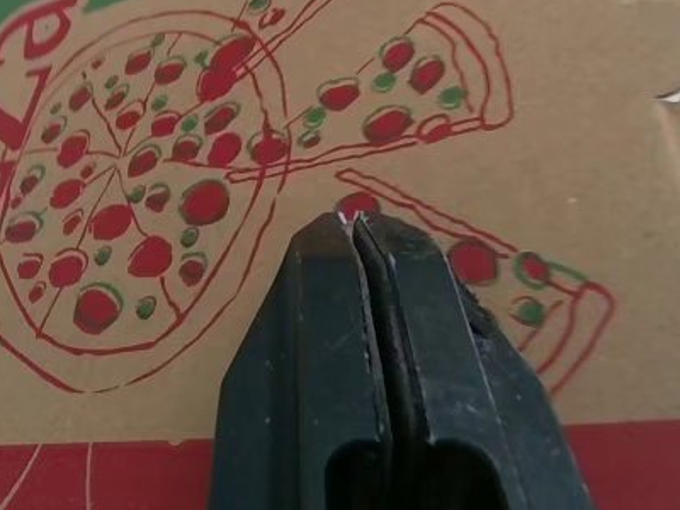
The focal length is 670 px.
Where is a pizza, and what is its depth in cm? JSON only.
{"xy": [123, 221], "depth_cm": 13.3}
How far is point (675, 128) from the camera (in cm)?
9.6
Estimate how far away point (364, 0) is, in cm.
13.4
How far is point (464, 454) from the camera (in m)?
0.058
